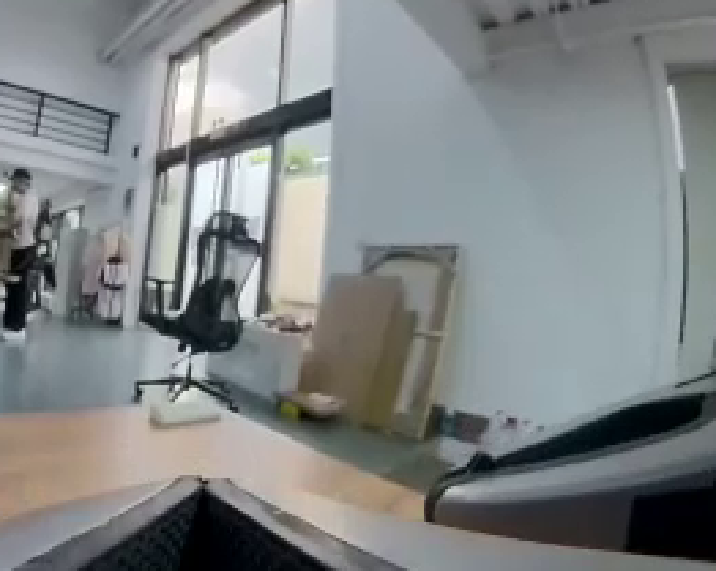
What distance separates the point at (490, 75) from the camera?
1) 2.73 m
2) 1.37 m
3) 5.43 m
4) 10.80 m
1
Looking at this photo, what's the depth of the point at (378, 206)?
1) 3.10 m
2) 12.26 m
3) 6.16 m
1
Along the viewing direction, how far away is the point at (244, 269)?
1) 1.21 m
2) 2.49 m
2
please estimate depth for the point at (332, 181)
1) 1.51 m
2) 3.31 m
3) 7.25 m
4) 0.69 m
2
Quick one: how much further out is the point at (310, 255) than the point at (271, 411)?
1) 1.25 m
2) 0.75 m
1
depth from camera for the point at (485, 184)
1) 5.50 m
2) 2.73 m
2
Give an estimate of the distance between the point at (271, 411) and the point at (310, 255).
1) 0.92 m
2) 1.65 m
2
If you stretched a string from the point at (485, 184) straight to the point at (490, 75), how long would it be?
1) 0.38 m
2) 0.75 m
2
